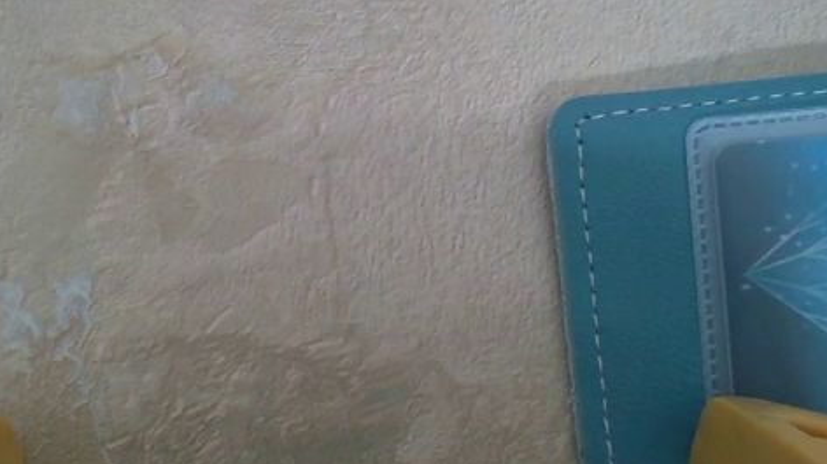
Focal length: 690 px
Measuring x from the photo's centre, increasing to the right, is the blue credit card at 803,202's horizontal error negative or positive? positive
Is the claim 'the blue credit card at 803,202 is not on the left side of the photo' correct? yes
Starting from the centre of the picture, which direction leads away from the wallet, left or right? left
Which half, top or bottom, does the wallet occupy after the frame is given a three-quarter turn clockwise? top
